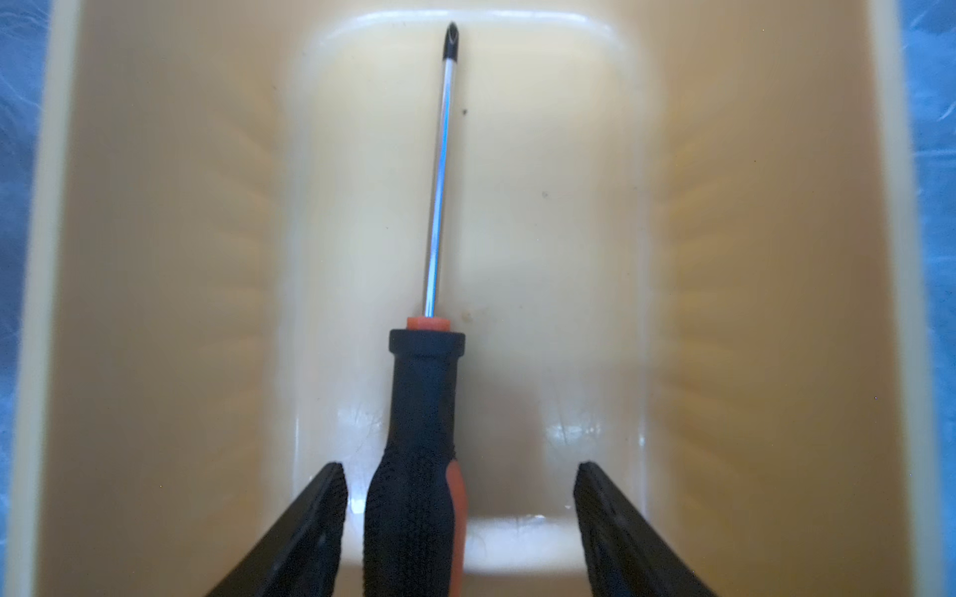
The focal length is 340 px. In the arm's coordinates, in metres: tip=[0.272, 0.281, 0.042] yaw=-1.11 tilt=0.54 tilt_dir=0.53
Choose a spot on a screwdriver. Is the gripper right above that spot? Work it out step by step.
Screwdriver: at (416, 502)
Going straight down, the gripper lands at: (465, 473)
Offset right in the image ≈ -0.013 m
Offset up in the image ≈ -0.004 m
Image right, in the arm's axes = (cos(yaw), sin(yaw)) = (cos(-1.11), sin(-1.11)) = (0.445, -0.896)
Image up, in the arm's axes = (-sin(yaw), cos(yaw)) = (0.896, 0.445)
Move = offset right · image right + offset up · image up = -0.013 · (0.445, -0.896) + (-0.004) · (0.896, 0.445) = (-0.009, 0.010) m
Goal = tip + move = (0.272, 0.281) + (-0.009, 0.010) = (0.263, 0.291) m
Length of the move = √((-0.009)² + 0.010²) = 0.013 m
Lined up (within 0.02 m)? 0.013 < 0.02, so yes
